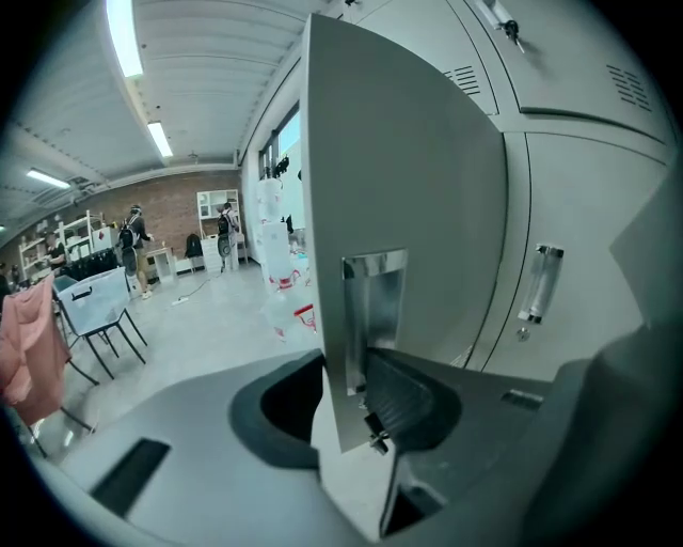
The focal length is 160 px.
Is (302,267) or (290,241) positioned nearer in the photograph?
(302,267)

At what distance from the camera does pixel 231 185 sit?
3319 millimetres

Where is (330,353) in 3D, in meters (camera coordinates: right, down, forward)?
(-0.009, 0.053, 0.097)

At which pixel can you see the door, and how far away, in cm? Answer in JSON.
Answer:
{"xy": [404, 193], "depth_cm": 9.2}

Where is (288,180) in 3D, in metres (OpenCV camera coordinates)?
(-0.861, -1.421, 2.215)

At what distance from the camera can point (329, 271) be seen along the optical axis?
0.085 metres

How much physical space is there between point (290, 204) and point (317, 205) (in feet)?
8.569

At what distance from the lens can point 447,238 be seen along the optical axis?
10.9cm

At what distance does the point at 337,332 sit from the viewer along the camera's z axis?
0.095m

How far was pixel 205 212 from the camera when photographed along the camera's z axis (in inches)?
119.23

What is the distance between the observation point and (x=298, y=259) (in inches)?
79.93

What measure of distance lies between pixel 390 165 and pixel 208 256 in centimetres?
419.4

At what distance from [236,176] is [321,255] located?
196.26 inches

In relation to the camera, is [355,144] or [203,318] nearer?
[355,144]

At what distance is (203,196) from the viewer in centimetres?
290.5

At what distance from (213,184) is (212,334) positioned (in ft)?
12.868

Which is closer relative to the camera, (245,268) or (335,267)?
(335,267)

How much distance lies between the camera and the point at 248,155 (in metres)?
2.806
